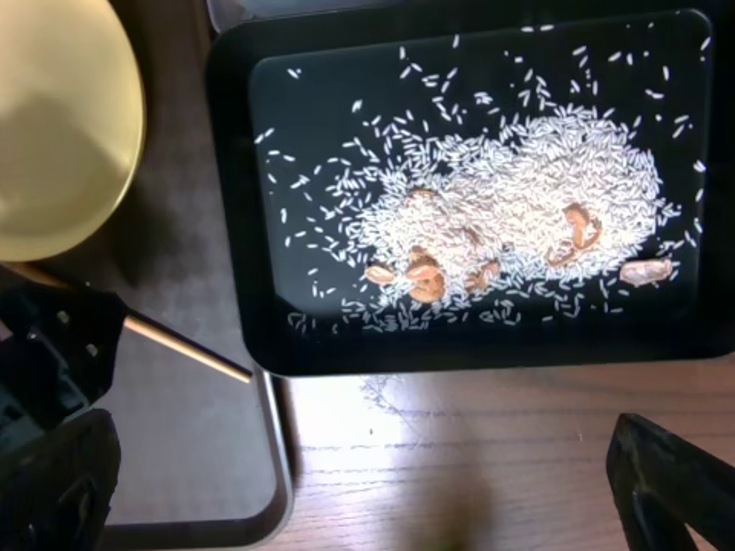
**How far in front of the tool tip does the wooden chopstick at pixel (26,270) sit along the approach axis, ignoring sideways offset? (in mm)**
221 mm

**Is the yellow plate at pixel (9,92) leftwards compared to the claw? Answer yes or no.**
yes

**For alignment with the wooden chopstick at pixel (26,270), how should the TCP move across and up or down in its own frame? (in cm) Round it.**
left: 22 cm, down: 6 cm

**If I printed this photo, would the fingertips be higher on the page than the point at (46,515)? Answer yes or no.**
yes

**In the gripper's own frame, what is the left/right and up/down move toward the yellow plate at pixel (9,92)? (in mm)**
left: 210 mm, up: 47 mm

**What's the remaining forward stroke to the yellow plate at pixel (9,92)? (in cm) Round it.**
24 cm

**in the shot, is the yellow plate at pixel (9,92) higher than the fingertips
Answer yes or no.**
yes

